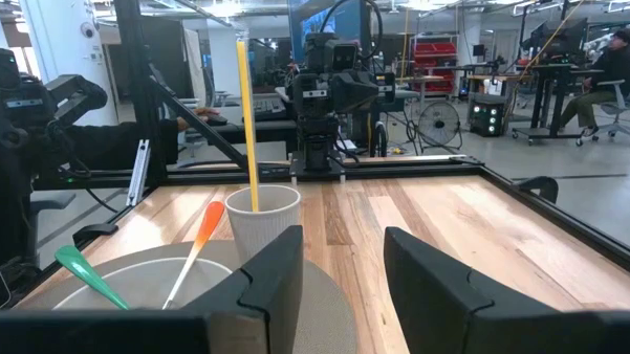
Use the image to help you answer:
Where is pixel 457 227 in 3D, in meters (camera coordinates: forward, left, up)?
(0.522, -0.219, -0.078)

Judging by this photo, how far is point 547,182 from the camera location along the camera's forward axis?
620mm

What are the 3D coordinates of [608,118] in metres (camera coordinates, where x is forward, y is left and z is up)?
(4.527, -3.898, 0.773)

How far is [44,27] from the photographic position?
3012 millimetres

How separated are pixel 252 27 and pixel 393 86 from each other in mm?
4394

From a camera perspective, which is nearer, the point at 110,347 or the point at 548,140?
the point at 110,347

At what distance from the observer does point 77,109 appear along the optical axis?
73.3 centimetres

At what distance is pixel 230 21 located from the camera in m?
4.410

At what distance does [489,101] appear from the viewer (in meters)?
4.542

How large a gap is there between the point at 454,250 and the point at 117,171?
0.728 m

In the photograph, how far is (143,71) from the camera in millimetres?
673

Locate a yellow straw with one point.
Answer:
(247, 117)

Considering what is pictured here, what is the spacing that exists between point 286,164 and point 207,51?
4.155 metres

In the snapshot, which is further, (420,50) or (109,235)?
(420,50)

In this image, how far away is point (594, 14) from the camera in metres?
4.415

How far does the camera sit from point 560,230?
19.85 inches

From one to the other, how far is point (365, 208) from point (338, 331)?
29.9cm

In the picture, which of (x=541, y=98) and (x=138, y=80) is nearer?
(x=138, y=80)
